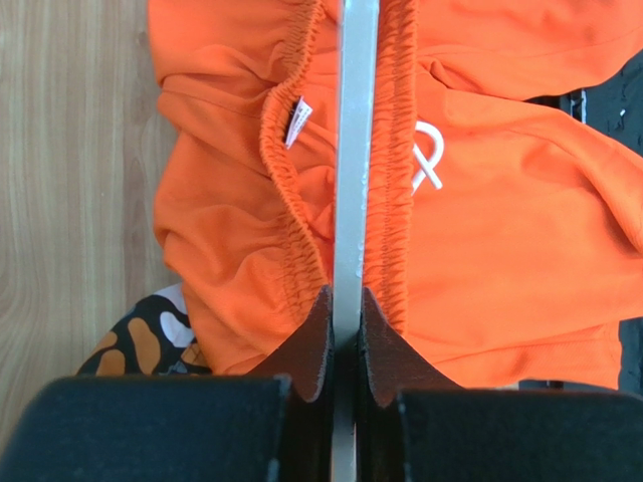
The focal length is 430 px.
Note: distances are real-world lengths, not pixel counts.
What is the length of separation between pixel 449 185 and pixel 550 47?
125mm

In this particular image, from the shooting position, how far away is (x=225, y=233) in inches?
10.43

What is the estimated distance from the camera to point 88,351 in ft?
0.968

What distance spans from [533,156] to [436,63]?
0.315ft

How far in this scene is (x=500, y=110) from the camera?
0.286 m

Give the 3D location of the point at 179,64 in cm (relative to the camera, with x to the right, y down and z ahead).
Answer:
(-8.7, -10.8, 27.3)

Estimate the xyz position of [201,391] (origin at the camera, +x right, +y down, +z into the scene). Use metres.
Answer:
(-0.009, 0.012, 0.034)

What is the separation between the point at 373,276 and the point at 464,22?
194 mm

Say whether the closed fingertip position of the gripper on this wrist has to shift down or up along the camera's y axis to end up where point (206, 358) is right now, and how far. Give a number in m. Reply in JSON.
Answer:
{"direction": "down", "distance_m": 0.051}

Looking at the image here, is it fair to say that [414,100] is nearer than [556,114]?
Yes

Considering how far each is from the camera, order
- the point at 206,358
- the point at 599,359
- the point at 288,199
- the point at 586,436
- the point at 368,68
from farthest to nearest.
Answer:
the point at 599,359, the point at 206,358, the point at 288,199, the point at 368,68, the point at 586,436

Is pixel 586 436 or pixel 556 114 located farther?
pixel 556 114

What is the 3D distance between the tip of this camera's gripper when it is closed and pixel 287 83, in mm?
140

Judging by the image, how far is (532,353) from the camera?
0.291 meters

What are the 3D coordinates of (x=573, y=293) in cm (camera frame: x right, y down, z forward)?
(17.5, 3.7, 28.9)

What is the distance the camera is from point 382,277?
23.7cm

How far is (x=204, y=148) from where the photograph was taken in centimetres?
28.2

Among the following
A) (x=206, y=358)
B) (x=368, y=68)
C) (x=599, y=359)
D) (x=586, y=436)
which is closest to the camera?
(x=586, y=436)

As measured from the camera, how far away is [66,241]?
0.297 meters

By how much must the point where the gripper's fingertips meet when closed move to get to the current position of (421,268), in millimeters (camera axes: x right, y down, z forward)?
(59, -1, 141)

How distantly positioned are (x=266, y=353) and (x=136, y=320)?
7.3 centimetres

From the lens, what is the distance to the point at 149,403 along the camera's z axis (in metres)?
0.033

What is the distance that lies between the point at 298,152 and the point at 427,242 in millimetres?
106

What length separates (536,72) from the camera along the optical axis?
29.7 centimetres

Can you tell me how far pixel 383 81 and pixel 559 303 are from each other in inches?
7.53

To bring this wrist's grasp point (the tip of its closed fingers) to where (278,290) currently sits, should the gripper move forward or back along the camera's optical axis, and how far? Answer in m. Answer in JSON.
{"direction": "forward", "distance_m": 0.106}

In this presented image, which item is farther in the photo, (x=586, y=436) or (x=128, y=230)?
(x=128, y=230)
